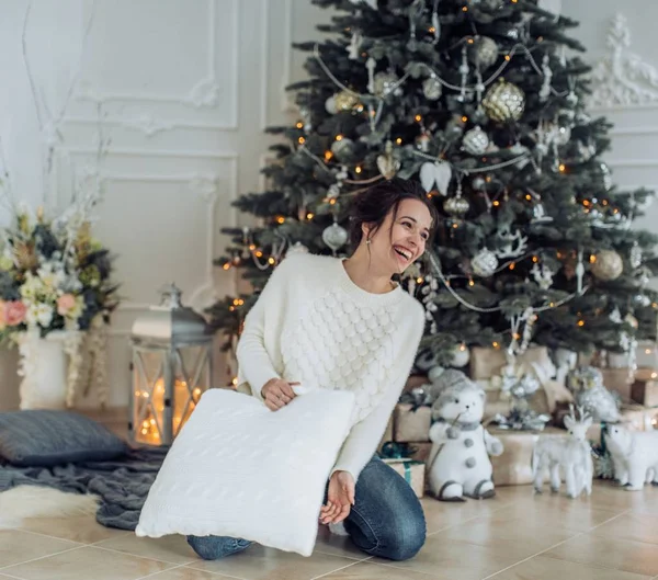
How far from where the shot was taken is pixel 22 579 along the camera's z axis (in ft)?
7.07

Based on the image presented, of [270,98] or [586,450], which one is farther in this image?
[270,98]

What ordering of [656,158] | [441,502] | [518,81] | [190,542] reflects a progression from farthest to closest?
1. [656,158]
2. [518,81]
3. [441,502]
4. [190,542]

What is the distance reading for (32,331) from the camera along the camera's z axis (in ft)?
13.0

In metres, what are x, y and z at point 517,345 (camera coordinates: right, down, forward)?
(0.65, 0.19, 3.56)

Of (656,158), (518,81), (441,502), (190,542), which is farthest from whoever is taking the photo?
(656,158)

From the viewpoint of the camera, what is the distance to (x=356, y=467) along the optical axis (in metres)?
2.31

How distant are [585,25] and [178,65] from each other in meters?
1.75

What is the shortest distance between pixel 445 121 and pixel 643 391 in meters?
1.26

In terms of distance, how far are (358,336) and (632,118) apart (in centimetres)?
231

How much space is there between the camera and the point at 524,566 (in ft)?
7.80

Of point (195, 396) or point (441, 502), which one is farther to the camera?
point (195, 396)

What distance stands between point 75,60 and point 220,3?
0.67 meters

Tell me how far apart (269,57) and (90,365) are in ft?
5.06

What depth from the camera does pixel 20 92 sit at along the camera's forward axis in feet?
14.1

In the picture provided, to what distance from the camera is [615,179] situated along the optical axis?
4352mm

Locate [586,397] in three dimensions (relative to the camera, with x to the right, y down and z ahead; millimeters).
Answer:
(888, 371, 3566)

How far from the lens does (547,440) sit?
3.18 meters

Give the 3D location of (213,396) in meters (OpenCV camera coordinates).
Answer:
(-0.26, 0.24, 2.32)

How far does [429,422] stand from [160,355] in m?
1.02

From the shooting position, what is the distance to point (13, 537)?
2506mm

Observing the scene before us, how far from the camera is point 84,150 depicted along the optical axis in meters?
4.37

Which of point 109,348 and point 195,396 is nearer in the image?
point 195,396
